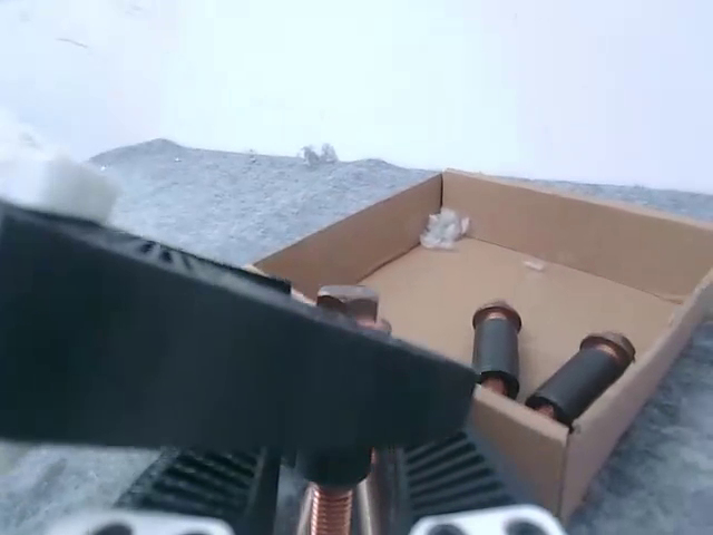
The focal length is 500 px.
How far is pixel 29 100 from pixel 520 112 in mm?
791

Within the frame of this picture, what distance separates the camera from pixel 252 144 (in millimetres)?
578

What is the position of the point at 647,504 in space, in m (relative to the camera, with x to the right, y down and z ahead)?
(0.085, 0.072, 0.153)

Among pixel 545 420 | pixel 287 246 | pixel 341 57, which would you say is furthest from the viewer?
pixel 341 57

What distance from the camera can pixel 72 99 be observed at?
2.416 ft

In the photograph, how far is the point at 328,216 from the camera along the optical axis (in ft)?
1.269

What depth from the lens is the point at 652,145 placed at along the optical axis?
1.193 feet

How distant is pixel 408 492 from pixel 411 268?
0.702ft

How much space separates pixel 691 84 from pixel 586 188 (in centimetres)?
9.4

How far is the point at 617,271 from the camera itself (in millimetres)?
255

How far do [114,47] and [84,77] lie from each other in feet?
0.321

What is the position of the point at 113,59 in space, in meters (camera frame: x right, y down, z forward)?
(-0.326, -0.267, 0.645)

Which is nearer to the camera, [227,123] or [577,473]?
[577,473]

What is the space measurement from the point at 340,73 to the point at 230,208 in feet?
0.557

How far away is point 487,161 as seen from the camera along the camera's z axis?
1.430 ft

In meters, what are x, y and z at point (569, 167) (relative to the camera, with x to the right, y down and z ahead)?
(0.161, -0.080, 0.401)

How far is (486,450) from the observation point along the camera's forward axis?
0.295 ft

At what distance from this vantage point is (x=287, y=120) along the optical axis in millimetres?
534

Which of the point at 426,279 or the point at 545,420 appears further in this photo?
the point at 426,279

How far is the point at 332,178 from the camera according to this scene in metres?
0.464

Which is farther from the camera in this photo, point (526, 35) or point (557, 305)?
point (526, 35)

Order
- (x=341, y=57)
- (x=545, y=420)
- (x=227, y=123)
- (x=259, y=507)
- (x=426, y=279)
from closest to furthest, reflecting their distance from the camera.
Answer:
(x=259, y=507)
(x=545, y=420)
(x=426, y=279)
(x=341, y=57)
(x=227, y=123)

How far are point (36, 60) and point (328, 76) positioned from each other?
53.6 cm
